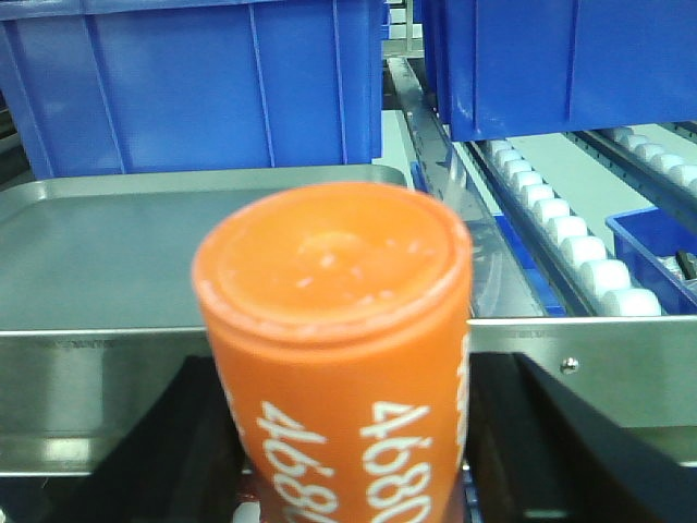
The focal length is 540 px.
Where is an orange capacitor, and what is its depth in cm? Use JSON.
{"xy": [338, 327], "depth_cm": 7.0}
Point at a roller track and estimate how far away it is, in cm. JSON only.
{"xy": [566, 229], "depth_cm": 39.9}
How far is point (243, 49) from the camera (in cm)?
44.8
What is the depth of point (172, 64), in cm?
45.4
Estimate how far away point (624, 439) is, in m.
0.076
